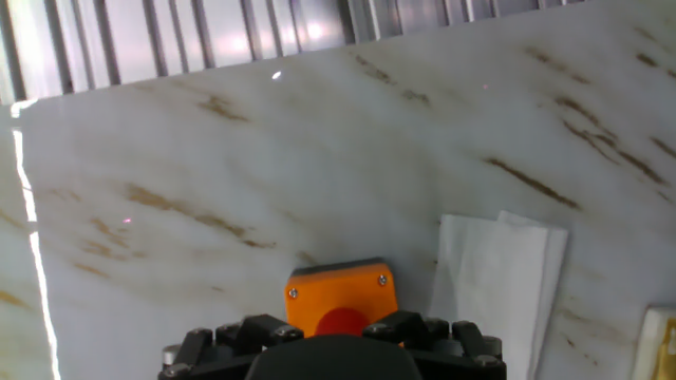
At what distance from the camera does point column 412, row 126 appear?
397 millimetres

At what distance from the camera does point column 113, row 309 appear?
397 millimetres

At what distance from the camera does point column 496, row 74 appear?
397 millimetres

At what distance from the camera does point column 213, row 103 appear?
396 millimetres

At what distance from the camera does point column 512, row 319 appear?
400 millimetres

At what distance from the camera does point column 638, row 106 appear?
399 millimetres

